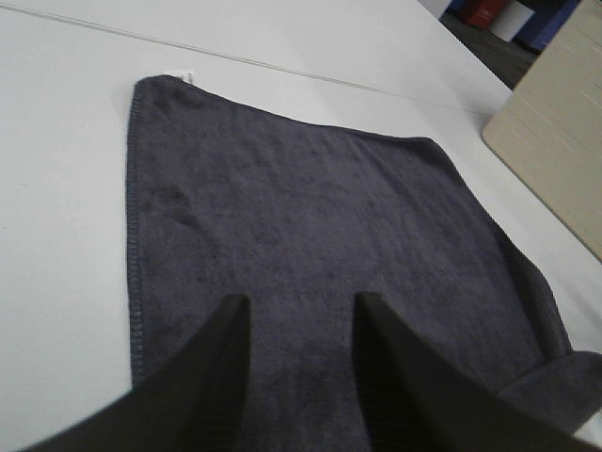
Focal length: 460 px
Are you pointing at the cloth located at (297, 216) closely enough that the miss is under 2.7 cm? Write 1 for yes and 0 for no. 0
